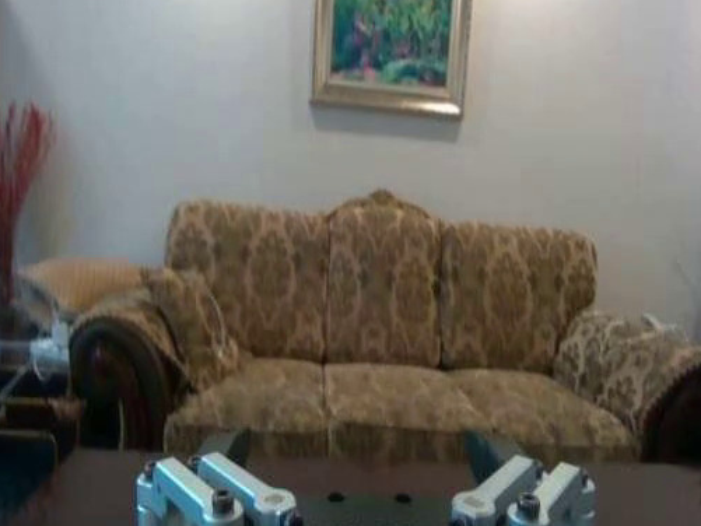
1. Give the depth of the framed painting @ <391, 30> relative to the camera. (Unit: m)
2.31 metres
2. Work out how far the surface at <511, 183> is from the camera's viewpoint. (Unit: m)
2.42 metres
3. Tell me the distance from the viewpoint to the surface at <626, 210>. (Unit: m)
2.47 metres
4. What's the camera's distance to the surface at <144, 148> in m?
2.25 metres
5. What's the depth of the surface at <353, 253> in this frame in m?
2.09 metres
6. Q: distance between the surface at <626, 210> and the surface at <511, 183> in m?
0.64 metres
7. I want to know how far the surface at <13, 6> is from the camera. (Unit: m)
2.17 metres
